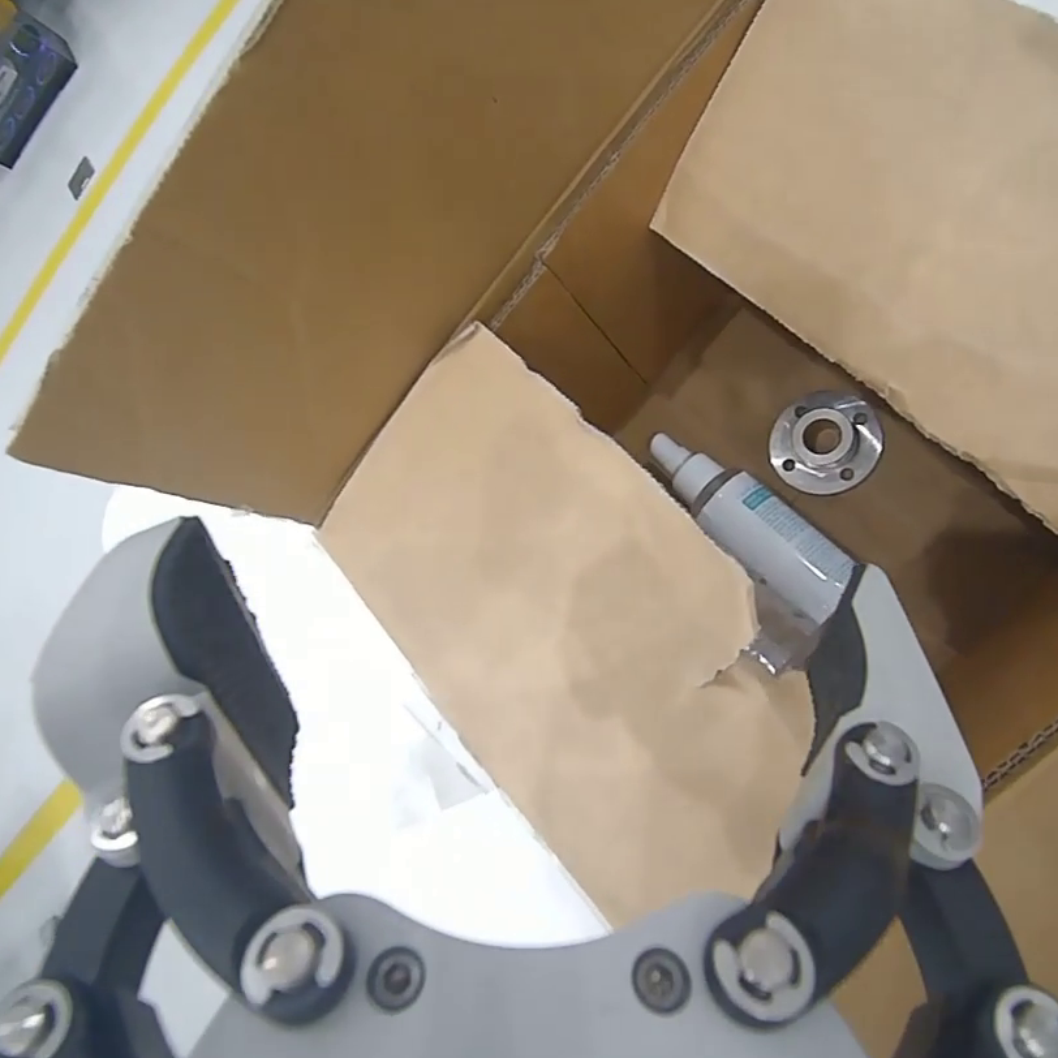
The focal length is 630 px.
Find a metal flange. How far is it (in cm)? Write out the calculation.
Pixel: (822, 441)
Opposite edges: (768, 444), (882, 444)
Size in pixels = 882 − 768 = 114 px
Actual size ≈ 5.8 cm
Depth = focal length × actual size / size in pixels = 630 × 5.8 / 114 = 32.1 cm
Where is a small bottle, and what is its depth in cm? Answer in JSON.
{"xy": [753, 516], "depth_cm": 31.9}
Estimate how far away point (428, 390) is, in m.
0.257
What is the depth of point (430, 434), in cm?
25.5
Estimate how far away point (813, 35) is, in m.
0.213
